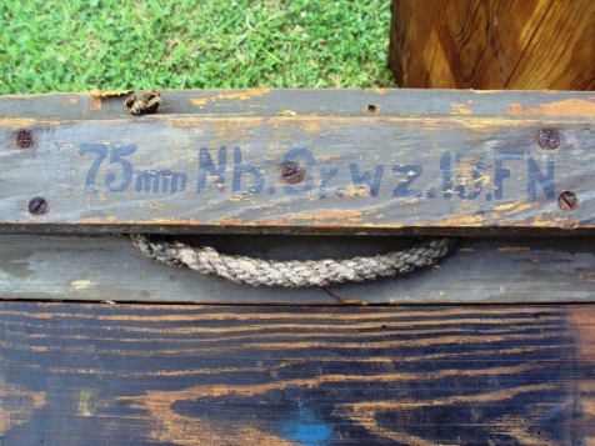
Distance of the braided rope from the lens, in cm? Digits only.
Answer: 47
